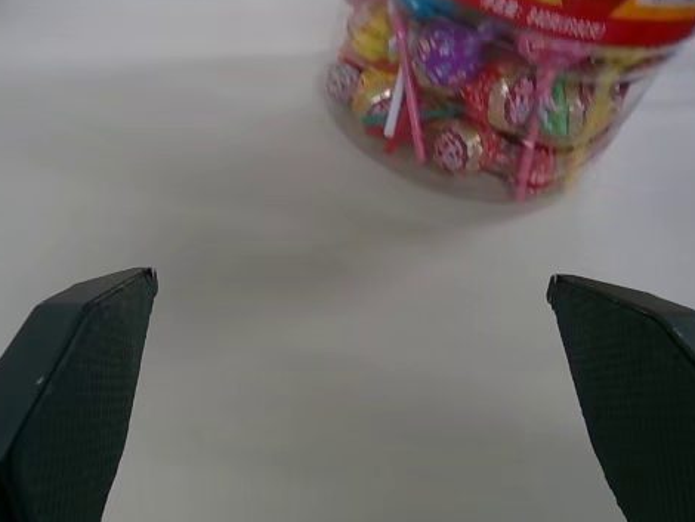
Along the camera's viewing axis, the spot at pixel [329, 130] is 26 cm out.
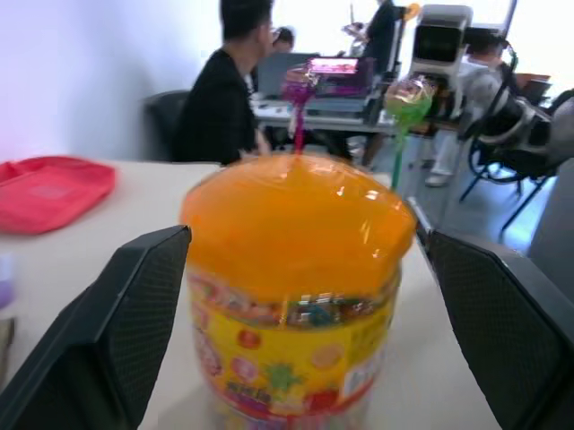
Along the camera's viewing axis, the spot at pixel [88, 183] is 70 cm out.
